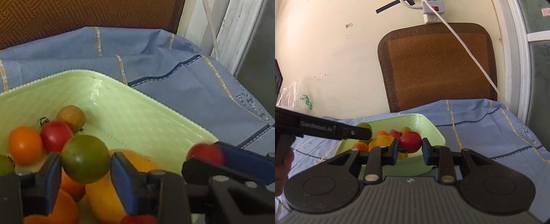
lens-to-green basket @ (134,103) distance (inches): 11
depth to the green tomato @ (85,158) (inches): 6
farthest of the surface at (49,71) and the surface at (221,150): surface at (49,71)
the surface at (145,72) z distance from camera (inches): 16
